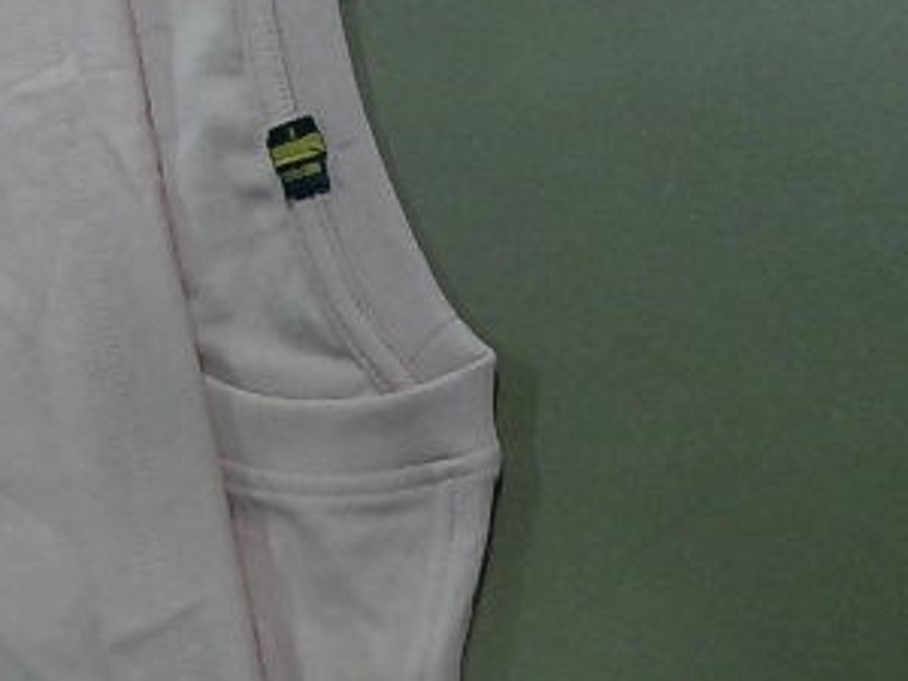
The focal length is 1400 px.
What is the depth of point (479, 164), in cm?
30.1
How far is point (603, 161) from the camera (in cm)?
29.3
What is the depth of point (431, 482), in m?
0.292
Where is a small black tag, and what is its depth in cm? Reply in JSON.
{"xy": [298, 143], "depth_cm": 31.2}
